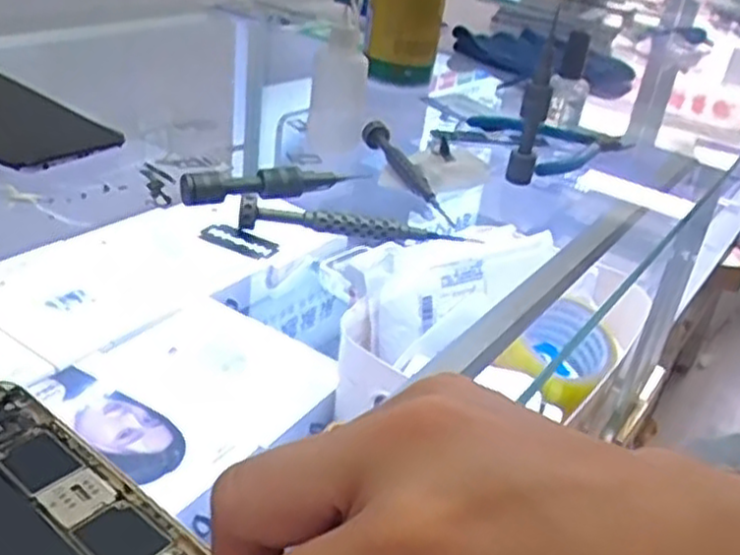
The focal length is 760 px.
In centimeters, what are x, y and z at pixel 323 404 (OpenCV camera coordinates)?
(-4.0, 10.8, 64.3)

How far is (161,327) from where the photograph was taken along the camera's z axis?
700mm

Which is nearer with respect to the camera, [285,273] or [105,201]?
[105,201]

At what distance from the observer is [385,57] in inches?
25.30

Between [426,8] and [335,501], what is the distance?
1.797ft

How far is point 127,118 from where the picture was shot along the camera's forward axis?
3.830 feet

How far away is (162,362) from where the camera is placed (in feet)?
2.155

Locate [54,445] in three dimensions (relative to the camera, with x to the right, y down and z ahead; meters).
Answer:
(-0.101, 0.054, 0.241)

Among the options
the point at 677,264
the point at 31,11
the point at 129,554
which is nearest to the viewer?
the point at 129,554

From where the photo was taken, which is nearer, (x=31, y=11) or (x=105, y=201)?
(x=105, y=201)

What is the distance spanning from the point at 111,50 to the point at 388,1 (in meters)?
0.633

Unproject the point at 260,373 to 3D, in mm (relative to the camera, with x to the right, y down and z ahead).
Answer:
(-98, 86, 674)

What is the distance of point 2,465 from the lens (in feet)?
0.753

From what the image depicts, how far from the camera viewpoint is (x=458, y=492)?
146 millimetres

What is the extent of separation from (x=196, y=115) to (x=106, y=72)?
0.159m

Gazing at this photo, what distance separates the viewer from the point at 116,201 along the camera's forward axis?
1.330ft

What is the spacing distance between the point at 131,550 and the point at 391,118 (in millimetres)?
496

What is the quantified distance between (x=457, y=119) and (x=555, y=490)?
0.473 metres

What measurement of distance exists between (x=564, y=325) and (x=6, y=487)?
0.549 meters

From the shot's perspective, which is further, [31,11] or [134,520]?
[31,11]

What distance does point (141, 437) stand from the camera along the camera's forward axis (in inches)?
22.42

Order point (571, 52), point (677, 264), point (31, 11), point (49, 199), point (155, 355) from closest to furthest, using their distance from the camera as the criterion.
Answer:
1. point (49, 199)
2. point (571, 52)
3. point (155, 355)
4. point (31, 11)
5. point (677, 264)

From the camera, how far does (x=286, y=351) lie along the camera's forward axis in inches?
27.33
